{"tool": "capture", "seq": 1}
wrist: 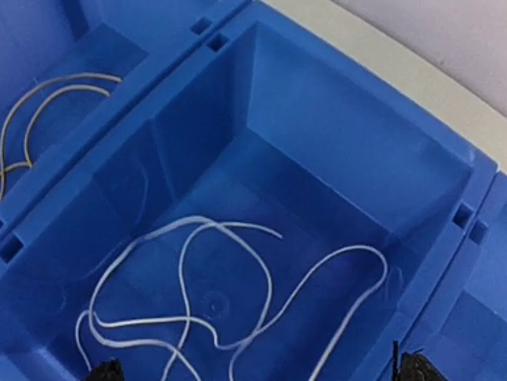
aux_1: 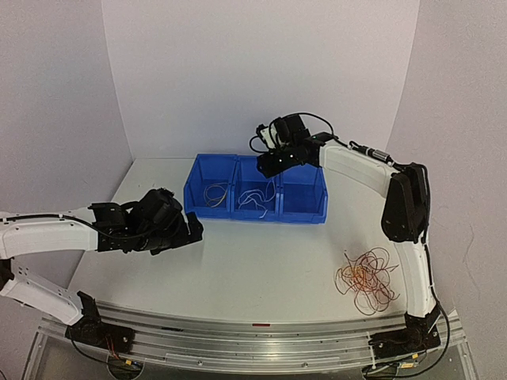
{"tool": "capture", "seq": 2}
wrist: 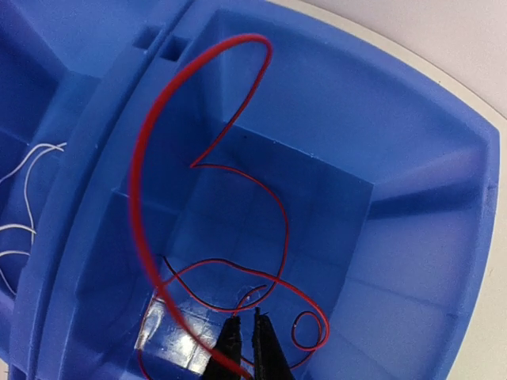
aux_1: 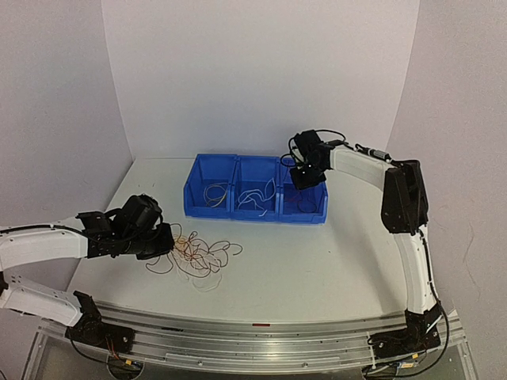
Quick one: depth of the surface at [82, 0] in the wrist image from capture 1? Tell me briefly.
Close to 30 cm.
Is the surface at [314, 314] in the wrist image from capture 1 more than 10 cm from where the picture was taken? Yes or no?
yes
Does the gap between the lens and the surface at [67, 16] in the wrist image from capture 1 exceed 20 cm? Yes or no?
yes
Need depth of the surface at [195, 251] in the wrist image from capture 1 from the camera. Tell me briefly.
Close to 28 cm.
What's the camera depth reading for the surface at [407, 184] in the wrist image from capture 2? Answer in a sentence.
Its depth is about 15 cm.
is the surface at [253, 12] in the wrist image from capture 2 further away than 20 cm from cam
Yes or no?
no
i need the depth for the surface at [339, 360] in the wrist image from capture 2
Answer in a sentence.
It's roughly 14 cm from the lens.
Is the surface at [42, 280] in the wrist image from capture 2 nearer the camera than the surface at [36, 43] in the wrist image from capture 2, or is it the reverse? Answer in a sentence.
It looks like the surface at [42, 280] in the wrist image from capture 2 is nearer.
